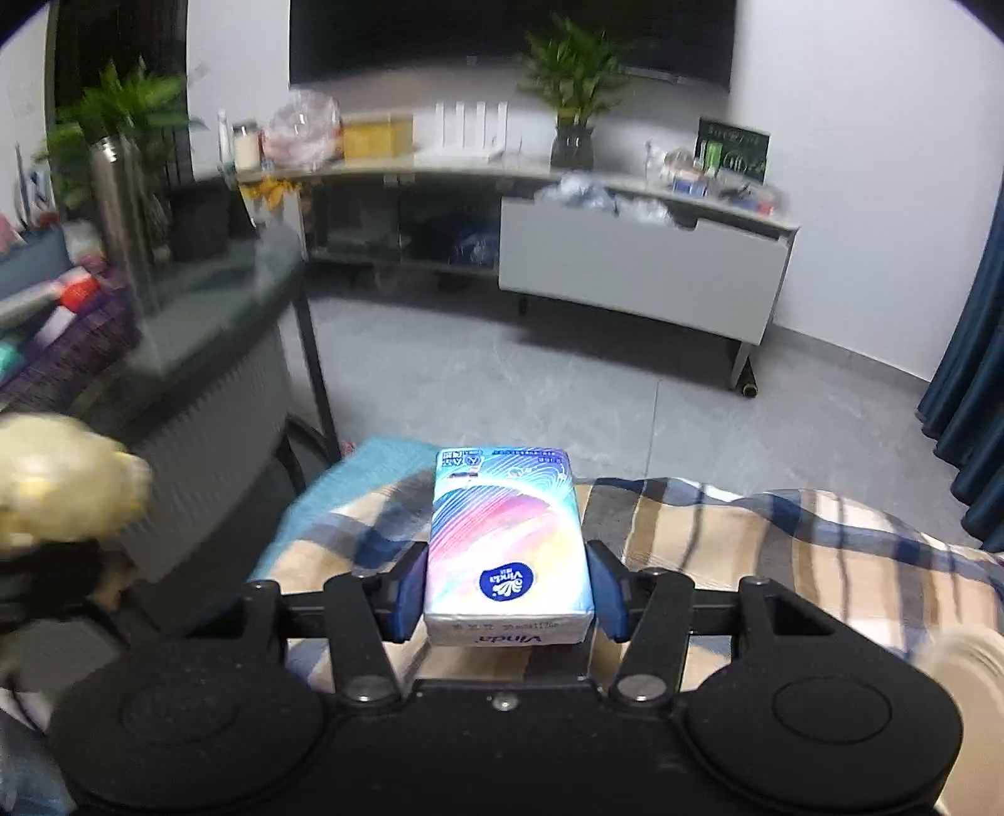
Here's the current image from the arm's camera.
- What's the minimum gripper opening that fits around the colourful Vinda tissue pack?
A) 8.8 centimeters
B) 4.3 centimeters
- B
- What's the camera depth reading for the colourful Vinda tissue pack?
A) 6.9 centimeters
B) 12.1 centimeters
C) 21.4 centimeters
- B
